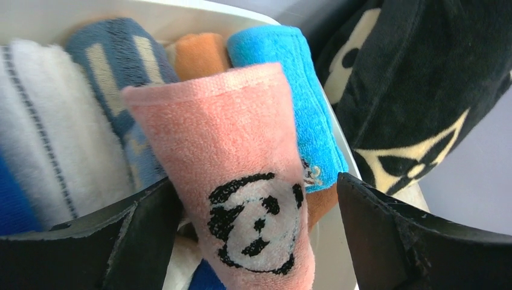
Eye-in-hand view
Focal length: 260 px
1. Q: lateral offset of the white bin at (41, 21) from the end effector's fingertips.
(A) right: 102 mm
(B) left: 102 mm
(B)
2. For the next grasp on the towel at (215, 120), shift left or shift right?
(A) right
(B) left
(B)
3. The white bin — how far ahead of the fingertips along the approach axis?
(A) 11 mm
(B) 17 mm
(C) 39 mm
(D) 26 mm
(C)
